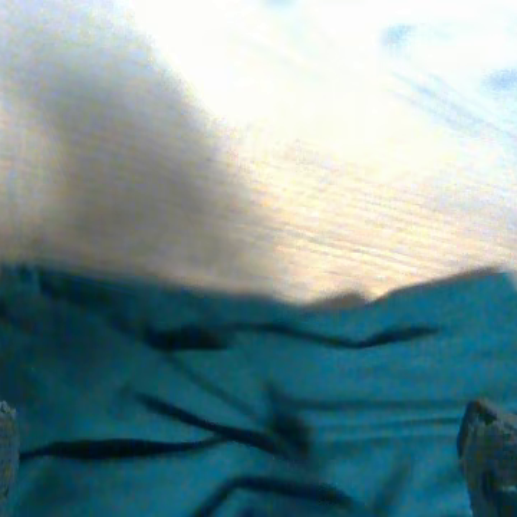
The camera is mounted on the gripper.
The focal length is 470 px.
the cloth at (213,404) forward distance from tips along the approach axis (meters)	0.08
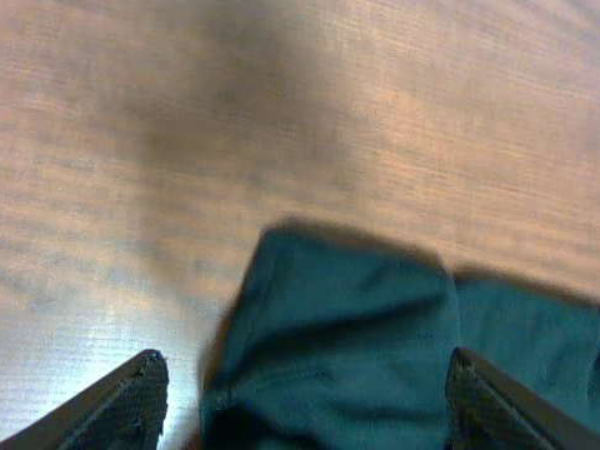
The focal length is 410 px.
the cloth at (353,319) forward distance from tips along the approach axis (meters)	0.10
